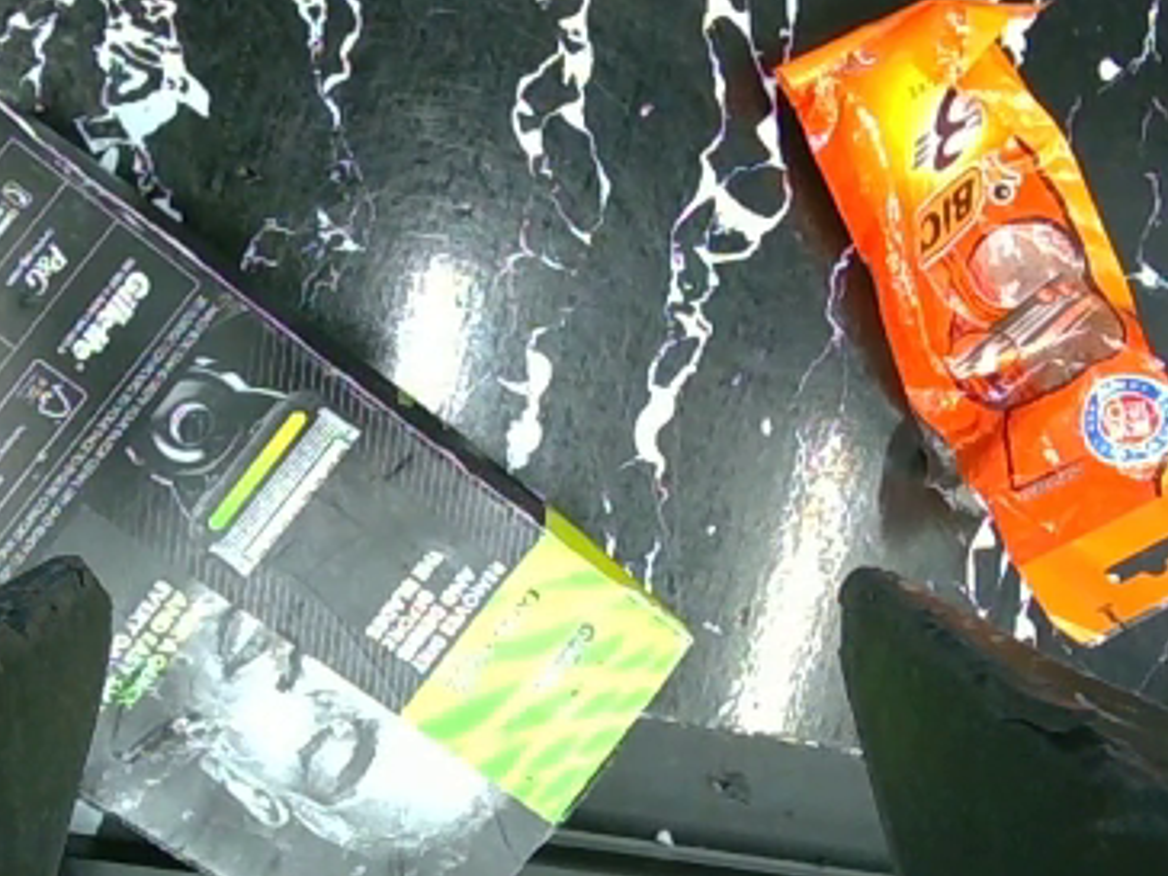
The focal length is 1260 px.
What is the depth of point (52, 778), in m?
0.13
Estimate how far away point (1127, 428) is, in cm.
31.6
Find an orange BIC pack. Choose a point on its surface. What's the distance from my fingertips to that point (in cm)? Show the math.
Where the fingertips would meet: pixel (482, 598), depth ≈ 14.9 cm
Orange BIC pack: pixel (1118, 495), depth ≈ 31.8 cm
Forward = object depth − fingertip depth = 31.8 − 14.9 = 16.9 cm
Right of the fingertips ≈ 16.0 cm
Down from the fingertips ≈ -0.4 cm
Total distance = √(forward² + right² + down²) = √(16.9² + 16.0² + (-0.4)²) = 23.3 cm
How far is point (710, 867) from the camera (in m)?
0.35
